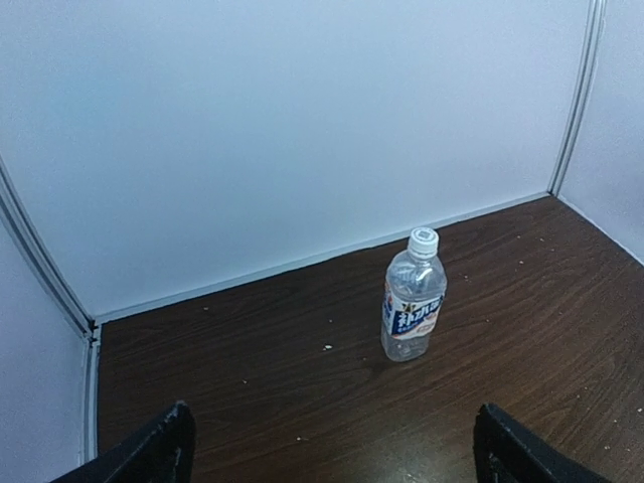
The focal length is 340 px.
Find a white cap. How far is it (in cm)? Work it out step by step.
Position in the image: (424, 240)
Endpoints: (423, 227), (423, 258)
Span in pixels = 258 − 227 = 31 px
Real span ≈ 3.2 cm
Depth = focal length × real span / span in pixels = 340 × 3.2 / 31 = 35.1 cm
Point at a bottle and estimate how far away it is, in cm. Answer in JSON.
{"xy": [415, 281], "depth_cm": 34.9}
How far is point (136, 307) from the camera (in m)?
0.53
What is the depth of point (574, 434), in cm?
32.7
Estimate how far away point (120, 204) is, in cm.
43.1
